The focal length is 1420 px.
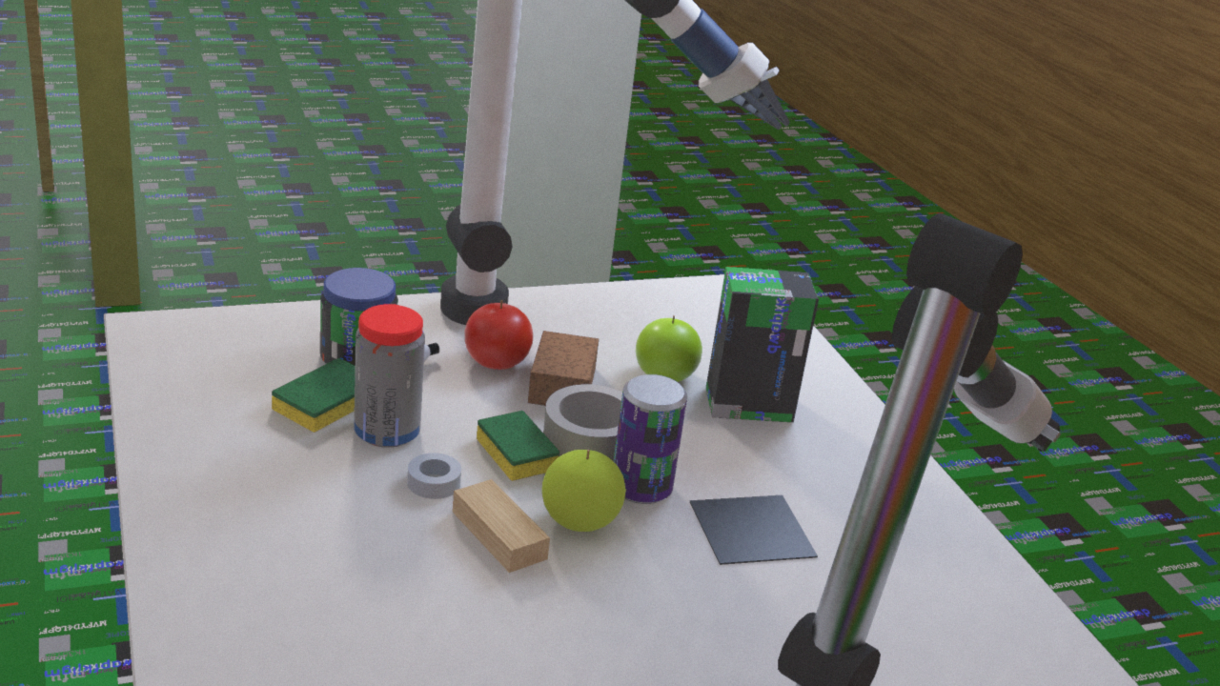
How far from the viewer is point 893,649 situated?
4.319 ft

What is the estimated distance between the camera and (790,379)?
1.61m

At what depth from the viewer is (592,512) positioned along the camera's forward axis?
54.30 inches

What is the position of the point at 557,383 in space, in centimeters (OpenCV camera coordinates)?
(-6.0, 4.6, 160.0)

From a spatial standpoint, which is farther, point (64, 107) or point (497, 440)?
point (64, 107)

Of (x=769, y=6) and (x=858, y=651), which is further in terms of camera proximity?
(x=769, y=6)

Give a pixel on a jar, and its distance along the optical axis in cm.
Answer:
[389,375], 146.0 cm

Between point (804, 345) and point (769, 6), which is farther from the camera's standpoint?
point (769, 6)

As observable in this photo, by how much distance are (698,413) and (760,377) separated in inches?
3.36

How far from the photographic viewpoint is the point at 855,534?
1.10 m

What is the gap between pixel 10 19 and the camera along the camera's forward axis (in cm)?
520.6

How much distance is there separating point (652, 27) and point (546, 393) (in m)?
4.59

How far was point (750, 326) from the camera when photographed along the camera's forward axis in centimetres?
157.5

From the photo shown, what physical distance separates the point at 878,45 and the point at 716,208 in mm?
906

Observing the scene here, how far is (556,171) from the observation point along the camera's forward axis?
3.29 metres

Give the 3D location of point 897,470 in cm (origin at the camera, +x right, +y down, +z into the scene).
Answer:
(21.7, 9.6, 107.0)

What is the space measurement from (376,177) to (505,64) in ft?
9.15

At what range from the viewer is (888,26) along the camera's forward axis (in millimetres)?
4726
